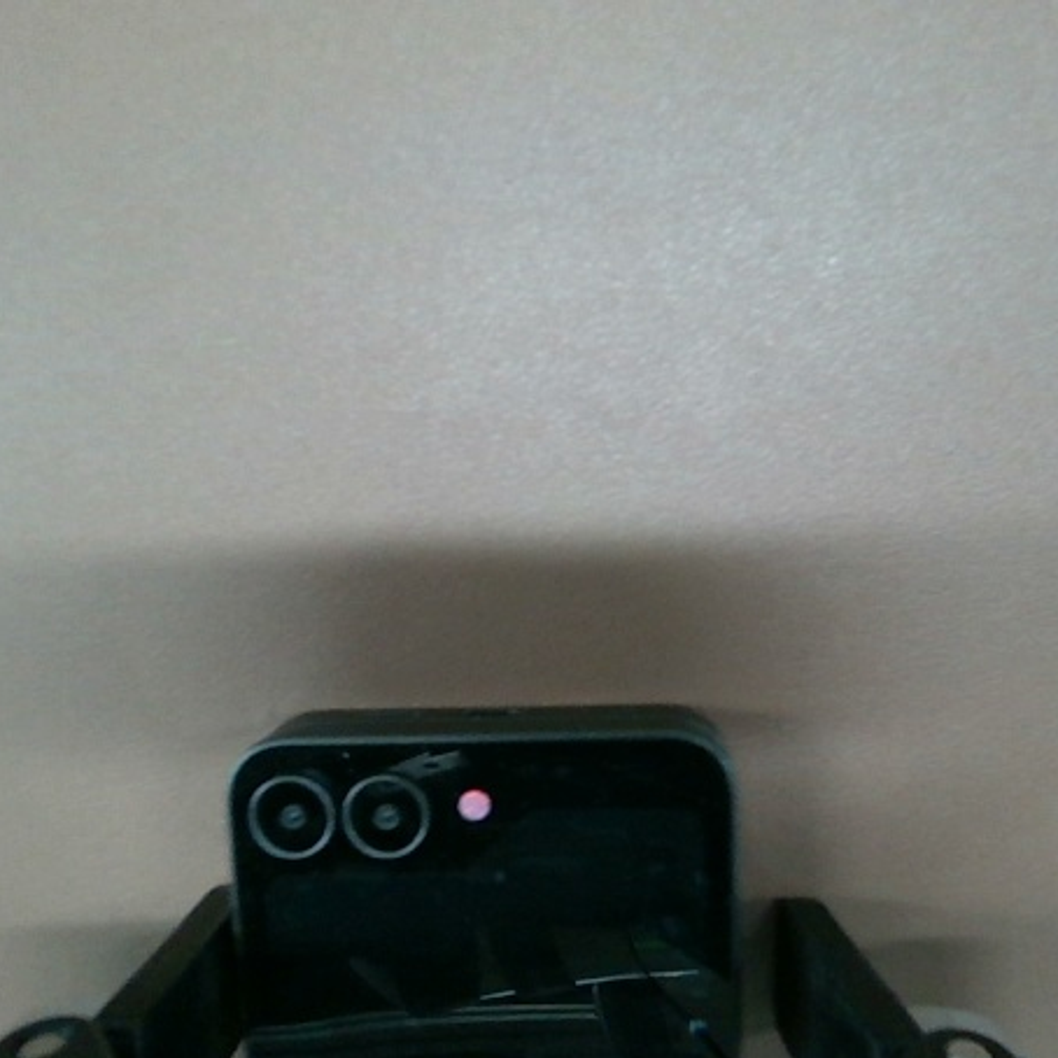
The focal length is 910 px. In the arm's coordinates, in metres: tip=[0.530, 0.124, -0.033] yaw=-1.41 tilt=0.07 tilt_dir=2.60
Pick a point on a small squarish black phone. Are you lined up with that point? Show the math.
Small squarish black phone: pixel (483, 907)
Spot straight below the gripper: (523, 911)
Error right in the picture ≈ -0.002 m
Error up in the picture ≈ 0.021 m
Picture right, in the arm's axes = (cos(yaw), sin(yaw)) = (cos(-1.41), sin(-1.41)) = (0.160, -0.987)
Picture up, in the arm's axes = (-sin(yaw), cos(yaw)) = (0.987, 0.160)
Move = error right × picture right + error up × picture up = -0.002 × (0.160, -0.987) + 0.021 × (0.987, 0.160) = (0.020, 0.005) m
Target = tip + move = (0.530, 0.124) + (0.020, 0.005) = (0.550, 0.129) m
Length of the move = √(0.020² + 0.005²) = 0.021 m
Lined up (within 0.02 m)? 0.021 ≥ 0.02, so no
